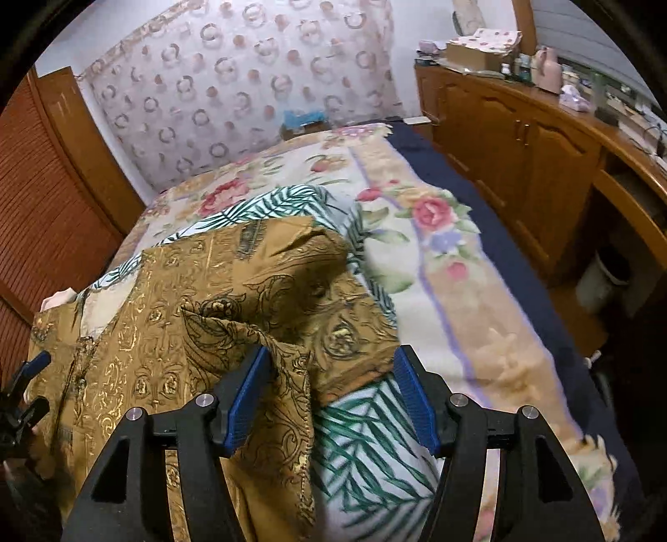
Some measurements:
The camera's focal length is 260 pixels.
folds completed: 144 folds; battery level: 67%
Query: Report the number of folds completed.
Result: 144 folds
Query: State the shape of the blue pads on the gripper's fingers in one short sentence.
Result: The blue pads look like flat, elongated rectangles.
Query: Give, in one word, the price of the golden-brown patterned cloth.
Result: Unknown
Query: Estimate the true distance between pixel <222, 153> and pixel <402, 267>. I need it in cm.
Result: Pixel <402, 267> lies at a distance from pixel <222, 153> of about 182.5 centimetres.
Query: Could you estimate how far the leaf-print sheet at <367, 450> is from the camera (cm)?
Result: The depth of the leaf-print sheet at <367, 450> is 11.6 centimetres.
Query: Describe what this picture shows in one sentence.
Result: A gripper with blue-padded fingers is over a bed with floral and leaf-print fabrics and a patterned golden-brown cloth, with wooden cabinets along the right side of the room.
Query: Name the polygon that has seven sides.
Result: A heptagon
